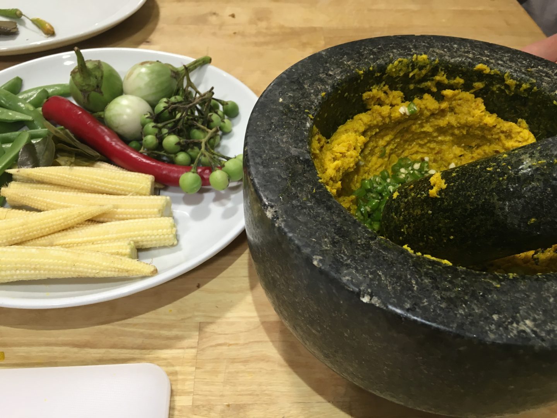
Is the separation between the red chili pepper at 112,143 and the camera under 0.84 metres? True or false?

True

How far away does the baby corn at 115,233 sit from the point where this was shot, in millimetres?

311

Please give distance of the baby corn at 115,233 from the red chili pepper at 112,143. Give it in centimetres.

7.6

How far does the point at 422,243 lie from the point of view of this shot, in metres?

0.246

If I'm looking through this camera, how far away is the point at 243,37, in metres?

0.447

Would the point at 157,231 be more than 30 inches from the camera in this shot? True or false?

False

